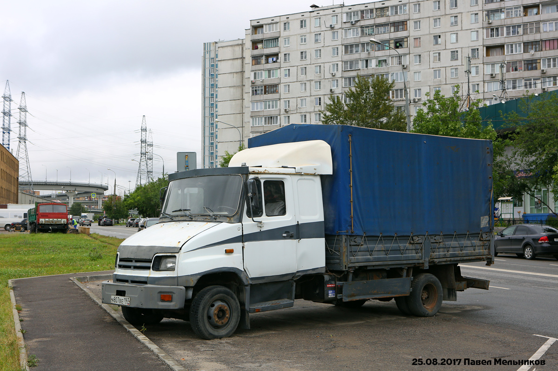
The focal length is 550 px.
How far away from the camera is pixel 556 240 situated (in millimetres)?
23594

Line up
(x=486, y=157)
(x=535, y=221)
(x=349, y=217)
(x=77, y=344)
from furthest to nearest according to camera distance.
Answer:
(x=535, y=221), (x=486, y=157), (x=349, y=217), (x=77, y=344)

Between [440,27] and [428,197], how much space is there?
7485 cm

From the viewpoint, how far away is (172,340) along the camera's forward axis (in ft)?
26.1

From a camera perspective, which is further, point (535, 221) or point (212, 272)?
point (535, 221)

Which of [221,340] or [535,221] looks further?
[535,221]

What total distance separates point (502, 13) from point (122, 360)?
79552 millimetres

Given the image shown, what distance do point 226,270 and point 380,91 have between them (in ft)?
124

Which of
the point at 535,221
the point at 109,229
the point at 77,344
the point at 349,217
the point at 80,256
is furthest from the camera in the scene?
the point at 109,229

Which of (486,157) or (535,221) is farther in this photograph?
(535,221)

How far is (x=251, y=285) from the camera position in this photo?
8.30 meters

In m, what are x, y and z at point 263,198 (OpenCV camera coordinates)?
(-0.23, 0.20, 8.41)

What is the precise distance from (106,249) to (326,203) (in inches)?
859

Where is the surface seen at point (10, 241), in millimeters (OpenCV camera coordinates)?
(-17896, 3734, 36625)

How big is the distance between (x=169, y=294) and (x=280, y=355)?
1705mm

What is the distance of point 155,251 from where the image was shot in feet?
25.0

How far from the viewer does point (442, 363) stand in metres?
6.84

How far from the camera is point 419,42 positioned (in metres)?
79.2

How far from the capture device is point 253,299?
829 centimetres

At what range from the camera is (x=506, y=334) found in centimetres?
855

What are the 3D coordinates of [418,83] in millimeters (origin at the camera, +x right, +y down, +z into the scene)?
(20146, -14697, 79500)

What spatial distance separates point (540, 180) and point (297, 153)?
3344 cm

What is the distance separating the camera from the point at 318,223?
353 inches
